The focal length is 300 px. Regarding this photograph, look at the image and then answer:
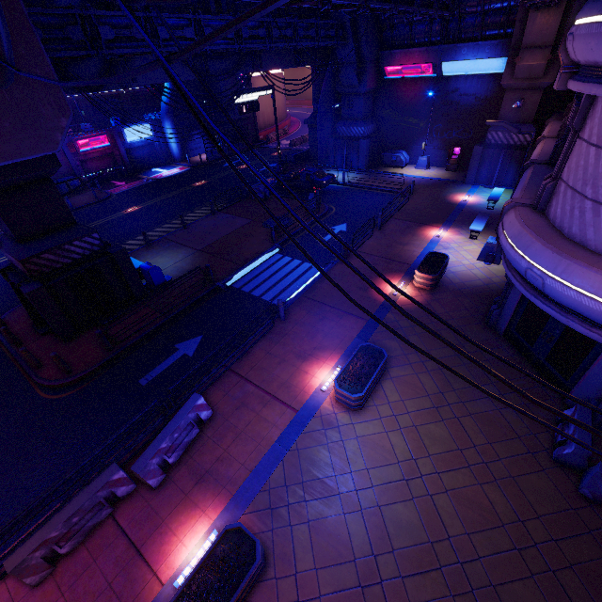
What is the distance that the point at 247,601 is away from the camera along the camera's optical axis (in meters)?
6.29

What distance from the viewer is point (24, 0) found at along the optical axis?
35.3 ft

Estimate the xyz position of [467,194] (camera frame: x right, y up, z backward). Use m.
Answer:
(12.39, 7.97, -22.47)

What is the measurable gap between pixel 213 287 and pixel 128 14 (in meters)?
13.8

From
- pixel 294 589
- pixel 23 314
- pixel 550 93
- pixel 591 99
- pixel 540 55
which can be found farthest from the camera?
pixel 550 93

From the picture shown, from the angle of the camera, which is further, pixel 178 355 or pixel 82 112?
pixel 82 112

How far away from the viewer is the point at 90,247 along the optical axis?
43.3 ft

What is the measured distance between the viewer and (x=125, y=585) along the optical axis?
6.64 meters

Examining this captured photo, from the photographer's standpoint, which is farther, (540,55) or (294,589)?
(540,55)

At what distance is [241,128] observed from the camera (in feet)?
128

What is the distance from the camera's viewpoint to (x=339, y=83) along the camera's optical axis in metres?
26.2

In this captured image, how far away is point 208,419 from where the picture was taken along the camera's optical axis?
9641 millimetres

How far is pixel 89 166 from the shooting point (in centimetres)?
3266

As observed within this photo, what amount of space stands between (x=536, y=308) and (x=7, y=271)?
2081cm

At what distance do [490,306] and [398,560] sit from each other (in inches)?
399

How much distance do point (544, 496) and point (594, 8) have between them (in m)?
10.6

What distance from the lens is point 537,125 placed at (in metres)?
21.4

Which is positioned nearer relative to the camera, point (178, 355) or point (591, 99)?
point (591, 99)

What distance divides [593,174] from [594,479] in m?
7.08

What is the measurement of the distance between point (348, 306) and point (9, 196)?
535 inches

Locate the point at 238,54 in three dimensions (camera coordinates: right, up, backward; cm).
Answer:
(-417, 1646, -2006)

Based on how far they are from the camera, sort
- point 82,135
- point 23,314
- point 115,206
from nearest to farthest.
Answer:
point 23,314, point 115,206, point 82,135

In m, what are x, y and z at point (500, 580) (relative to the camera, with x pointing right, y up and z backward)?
(4.15, -5.81, -6.25)
